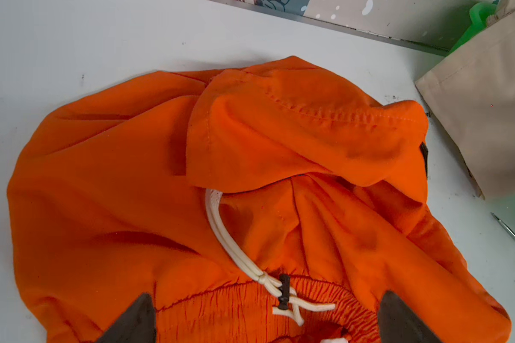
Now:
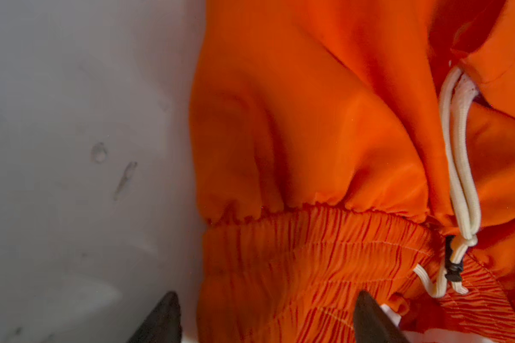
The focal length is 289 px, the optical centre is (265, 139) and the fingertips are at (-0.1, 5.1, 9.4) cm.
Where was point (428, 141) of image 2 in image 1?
[194, 238]
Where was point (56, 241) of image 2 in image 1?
out of view
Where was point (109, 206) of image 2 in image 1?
out of view
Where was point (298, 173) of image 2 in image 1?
[109, 310]
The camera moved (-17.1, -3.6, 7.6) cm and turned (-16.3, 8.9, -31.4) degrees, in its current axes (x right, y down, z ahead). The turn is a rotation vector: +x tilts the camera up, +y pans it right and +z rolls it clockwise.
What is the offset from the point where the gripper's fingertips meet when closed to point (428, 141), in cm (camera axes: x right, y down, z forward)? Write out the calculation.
Match in image 1: (194, 238)
Lens distortion: small
Without the rotation = (194, 238) rotated by (16.3, -8.9, 31.4) degrees = (128, 95)
Disparity in x = 128 - 428 = -300 px
Pixels from centre = 128 - 265 = -137 px
Depth = (focal length × move right - pixels from centre × move ahead) / disparity = (289 × (-17.1) - (-137) × 7.6) / (-300) = (-4941.9 - (-1041.2)) / (-300) = -3900.7 / (-300) = 13.0 cm
Right of the camera = (x - centre x) × depth / focal length = (428 - 265) × 13.0 / 289 = 7.3 cm
Down from the camera = (y - centre y) × depth / focal length = (141 - 139) × 13.0 / 289 = 0.1 cm
Offset = (right, down, depth) - fingertips = (7.3, 0.1, 13.0) - (-0.1, 5.1, 9.4) = (7.4, -5.0, 3.6) cm
Between the fingers? no
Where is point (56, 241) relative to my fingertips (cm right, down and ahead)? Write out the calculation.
Match in image 1: out of view, so can't triangulate
Depth by eye ≈ 7.9 cm
Right of the camera ≈ -5.8 cm
Down from the camera ≈ 2.6 cm
Offset = (right, down, depth) - fingertips = (-5.8, 2.6, 7.9) - (-0.1, 5.1, 9.4) = (-5.7, -2.5, -1.5) cm
Between the fingers? no
